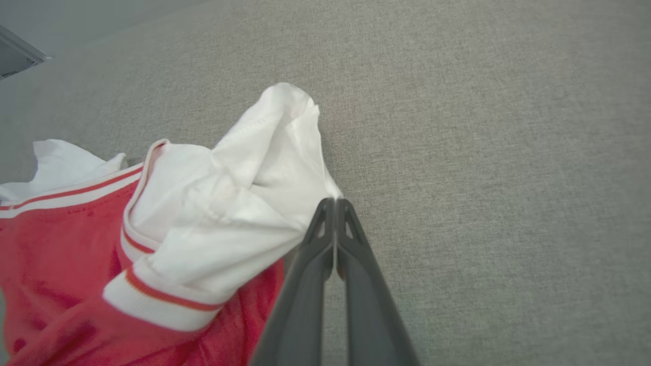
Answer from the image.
What's the distance from my viewpoint to the spot at (x=64, y=128), in centimeters?
24.1 cm.
How far does the spot at (x=47, y=218) lie from the point of view of this shot, in centimeters?
17.3 cm.
Camera distance of the spot at (x=275, y=276), in centimeters?
13.4 cm.
Check whether the distance from the camera to the spot at (x=128, y=45) exceeds 40 cm. True or false?
False.
Does the camera see the spot at (x=276, y=102) at a greater distance than the spot at (x=554, y=17)? True or false?
False.
need distance the spot at (x=333, y=19) to the spot at (x=64, y=128)
Measure in centimeters.
28.6 cm.
Estimate the camera's range to the spot at (x=333, y=19). Measure in centimeters.
22.1 cm.
Any idea how far the spot at (x=275, y=276) is from the spot at (x=128, y=45), in centimeters?
32.6 cm.
